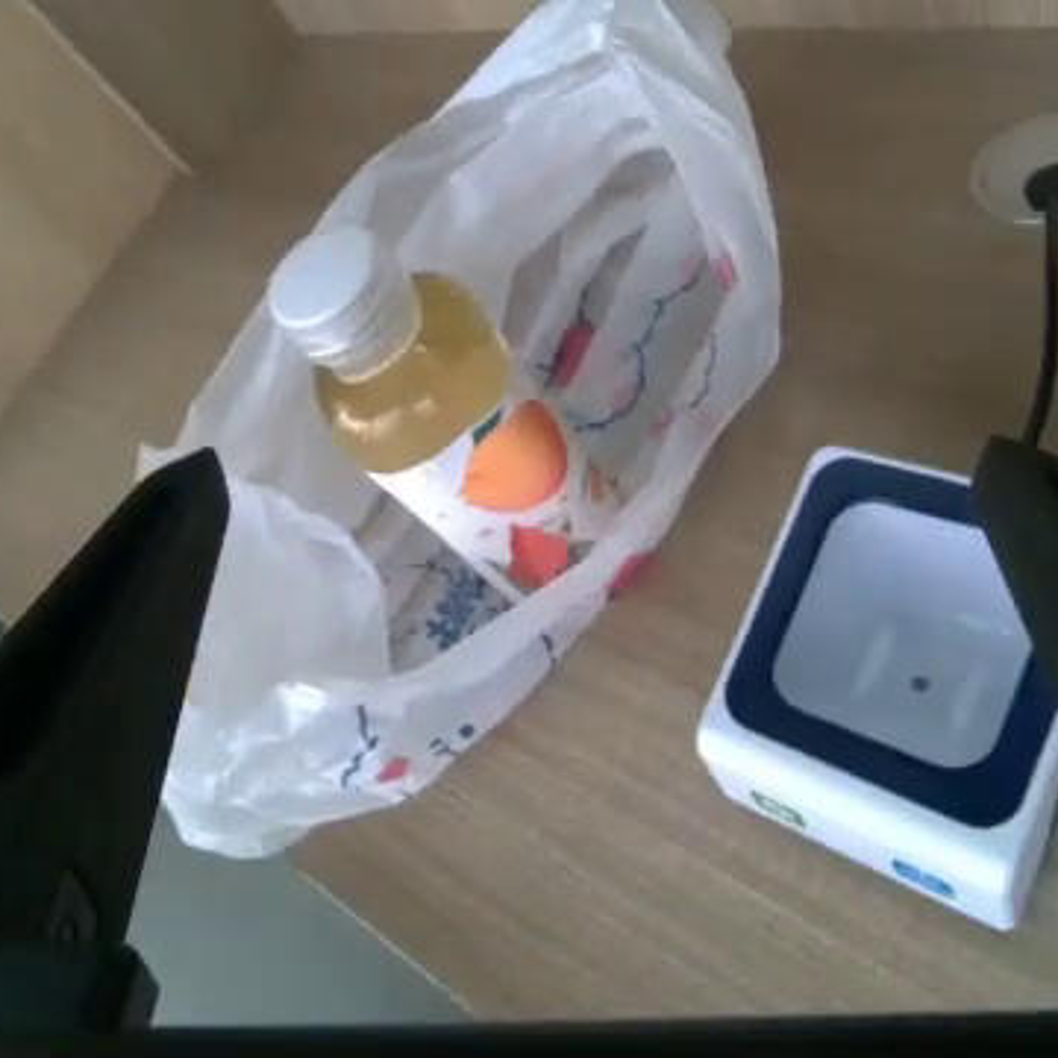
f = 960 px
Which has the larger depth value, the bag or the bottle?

The bag

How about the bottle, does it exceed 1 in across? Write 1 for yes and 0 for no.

1

